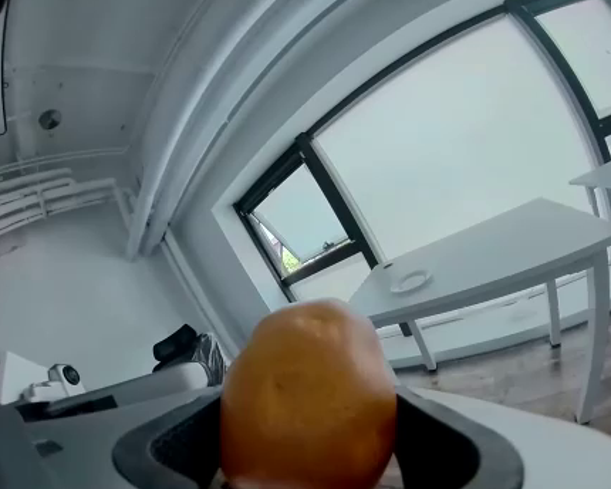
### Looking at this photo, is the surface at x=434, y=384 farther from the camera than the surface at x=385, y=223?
no

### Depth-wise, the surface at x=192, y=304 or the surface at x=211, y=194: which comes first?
the surface at x=211, y=194

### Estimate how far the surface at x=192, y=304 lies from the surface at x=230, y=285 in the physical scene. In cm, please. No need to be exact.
68 cm

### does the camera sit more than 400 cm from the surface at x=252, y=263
no

